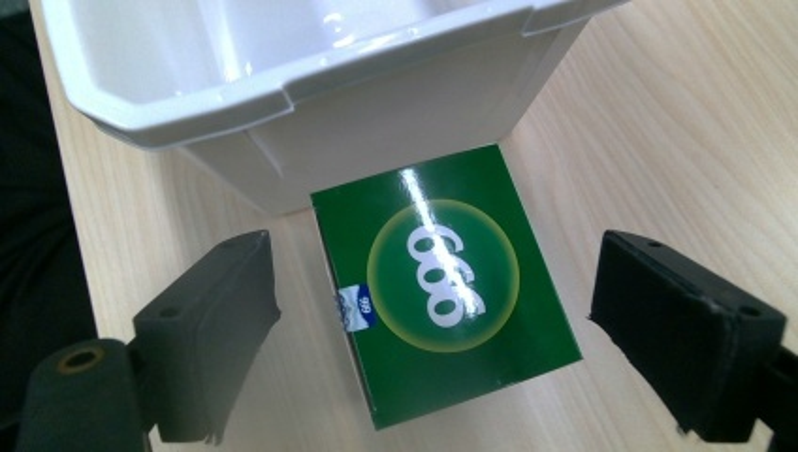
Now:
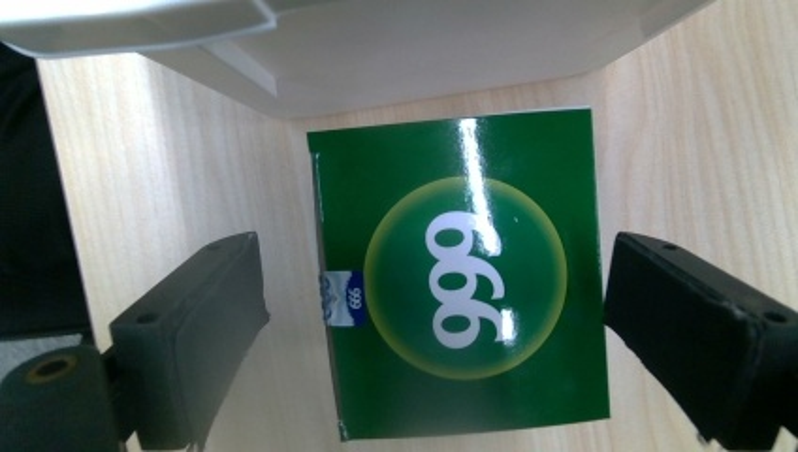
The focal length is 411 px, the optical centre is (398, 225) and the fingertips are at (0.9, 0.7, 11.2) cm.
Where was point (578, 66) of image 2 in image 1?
[491, 133]
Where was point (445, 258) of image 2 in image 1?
[425, 260]
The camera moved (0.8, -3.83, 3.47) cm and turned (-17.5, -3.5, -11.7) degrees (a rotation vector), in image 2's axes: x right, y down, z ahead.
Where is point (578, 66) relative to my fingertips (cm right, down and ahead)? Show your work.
Match in image 1: (491, 133)
Lens distortion: small
Without the rotation = (491, 133) rotated by (17.5, 3.5, 11.7) degrees = (564, 12)
Shift in y = 12 - 66 = -54 px
Pixels from centre = 12 - 225 = -213 px
Depth = (focal length * move down - pixels from centre * move ahead) / shift = (411 * (-3.83) - (-213) * 3.47) / (-54) = (-1574.13 - (-739.11)) / (-54) = -835.02 / (-54) = 15.5 cm
Right of the camera = (x - centre x) * depth / focal length = (578 - 398) * 15.5 / 411 = 6.8 cm
Down from the camera = (y - centre y) * depth / focal length = (66 - 225) * 15.5 / 411 = -6.0 cm
Offset = (right, down, depth) - fingertips = (6.8, -6.0, 15.5) - (0.9, 0.7, 11.2) = (5.9, -6.7, 4.3) cm
Between the fingers? no
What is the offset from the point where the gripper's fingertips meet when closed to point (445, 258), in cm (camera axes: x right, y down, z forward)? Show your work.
Match in image 1: (425, 260)
Lens distortion: small
Without the rotation = (425, 260) rotated by (17.5, 3.5, 11.7) degrees = (456, 141)
Shift in y = 141 - 258 = -117 px
Pixels from centre = 141 - 225 = -84 px
Depth = (focal length * move down - pixels from centre * move ahead) / shift = (411 * (-3.83) - (-84) * 3.47) / (-117) = (-1574.13 - (-291.48)) / (-117) = -1282.65 / (-117) = 11.0 cm
Right of the camera = (x - centre x) * depth / focal length = (445 - 398) * 11.0 / 411 = 1.3 cm
Down from the camera = (y - centre y) * depth / focal length = (258 - 225) * 11.0 / 411 = 0.9 cm
Offset = (right, down, depth) - fingertips = (1.3, 0.9, 11.0) - (0.9, 0.7, 11.2) = (0.4, 0.2, -0.2) cm
Between the fingers? yes
